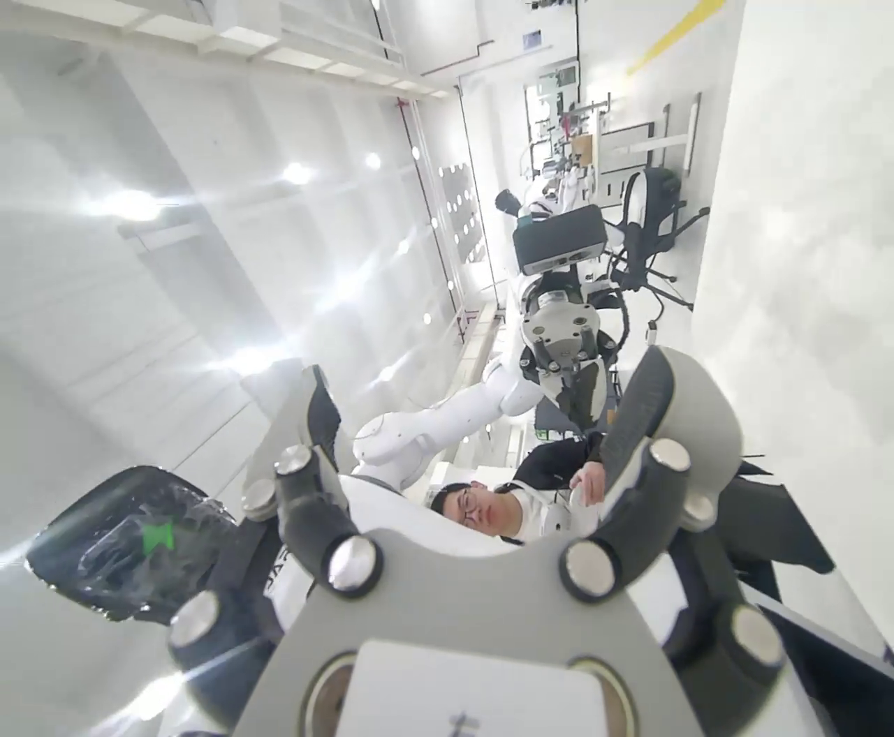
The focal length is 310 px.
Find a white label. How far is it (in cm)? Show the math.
Position in the image: (405, 689)
Edge pixels: (349, 688), (601, 688)
Size in pixels = 601 - 349 = 252 px
Physical size ~ 3.7 cm
Depth = focal length * physical size / size in pixels = 310 * 3.7 / 252 = 4.6 cm
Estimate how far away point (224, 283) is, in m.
4.159
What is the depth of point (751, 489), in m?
0.663
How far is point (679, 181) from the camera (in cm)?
240.7
